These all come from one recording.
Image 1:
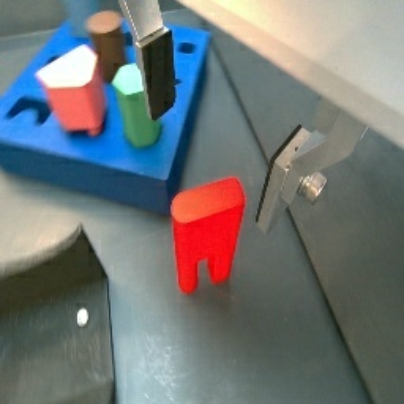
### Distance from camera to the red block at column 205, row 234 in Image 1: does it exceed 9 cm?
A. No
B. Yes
B.

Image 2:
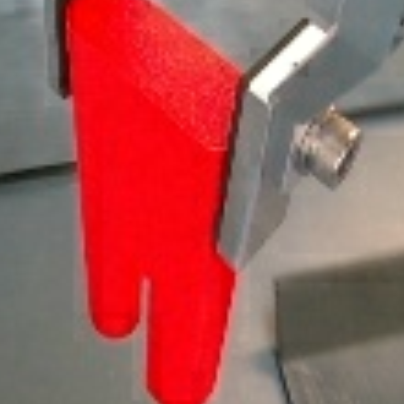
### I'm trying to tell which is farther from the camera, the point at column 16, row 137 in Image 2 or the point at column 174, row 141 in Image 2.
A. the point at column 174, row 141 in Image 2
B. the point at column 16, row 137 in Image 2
B.

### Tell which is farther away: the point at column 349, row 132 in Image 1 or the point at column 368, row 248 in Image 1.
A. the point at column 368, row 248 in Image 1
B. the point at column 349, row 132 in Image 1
A.

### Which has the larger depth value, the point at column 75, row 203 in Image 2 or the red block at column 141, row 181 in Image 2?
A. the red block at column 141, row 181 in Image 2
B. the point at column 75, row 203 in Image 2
B.

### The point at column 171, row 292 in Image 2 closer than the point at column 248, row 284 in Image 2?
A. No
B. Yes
B.

